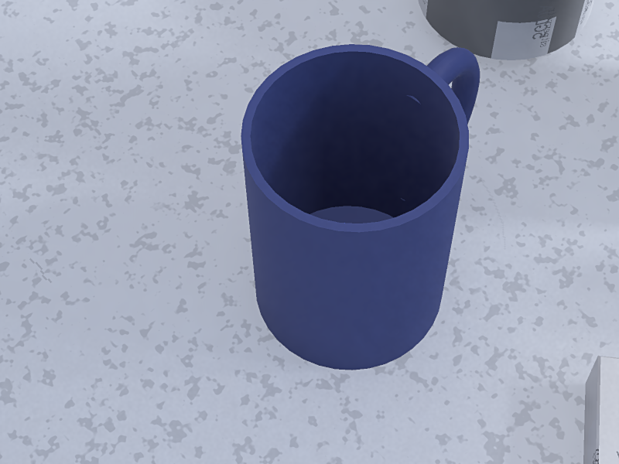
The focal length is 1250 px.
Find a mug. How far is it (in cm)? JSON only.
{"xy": [356, 168], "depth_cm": 47.1}
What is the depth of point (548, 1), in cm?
49.8
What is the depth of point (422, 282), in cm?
42.2
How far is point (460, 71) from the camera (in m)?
0.429
